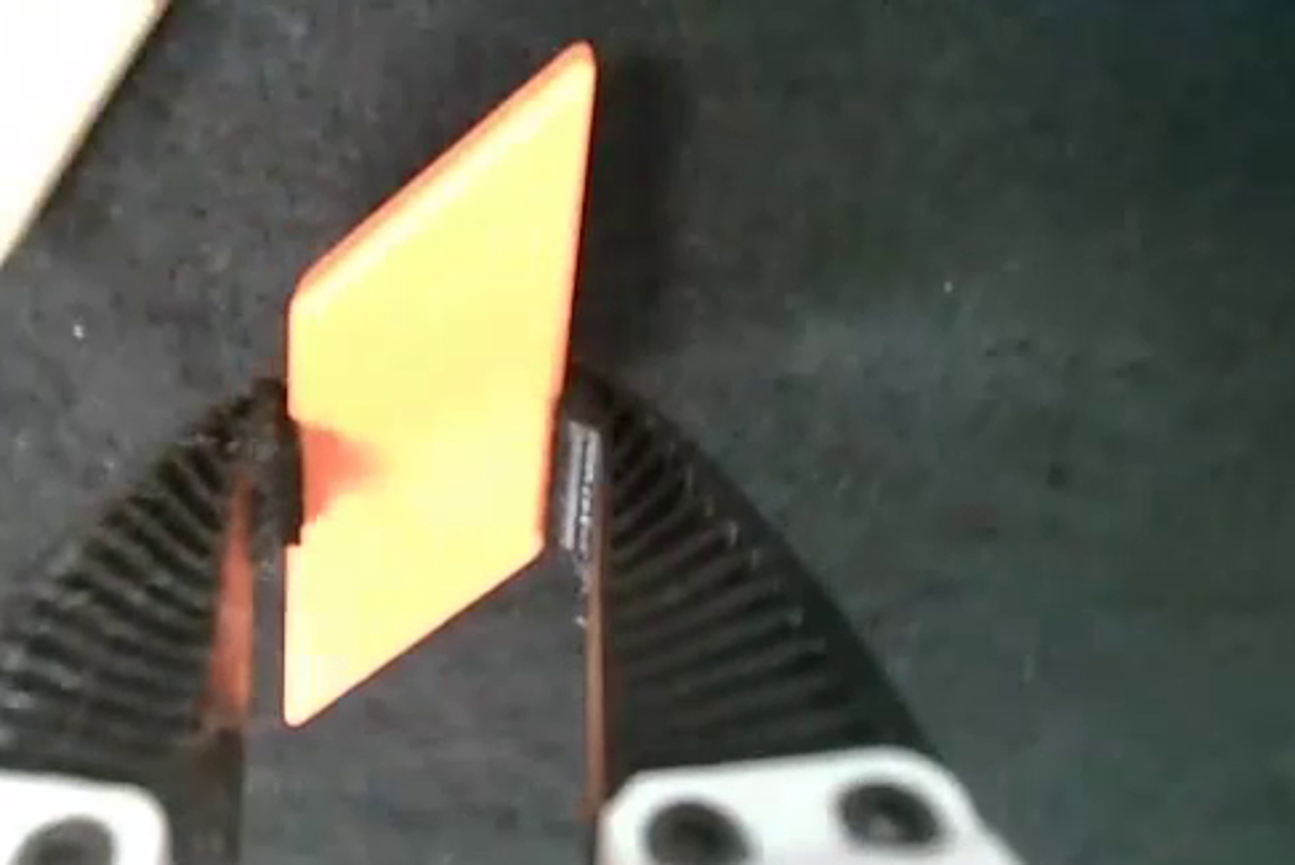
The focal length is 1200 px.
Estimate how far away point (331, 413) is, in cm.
12.5
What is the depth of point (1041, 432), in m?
0.138
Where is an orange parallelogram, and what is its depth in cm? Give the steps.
Pixel: (448, 326)
Opposite edges: (289, 368), (559, 397)
Size in pixels = √((559 - 289)² + (397 - 368)²) = 272 px
Physical size ≈ 2.8 cm
Distance = focal length · physical size / size in pixels = 1200 · 2.8 / 272 = 12.4 cm
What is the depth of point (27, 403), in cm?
14.4
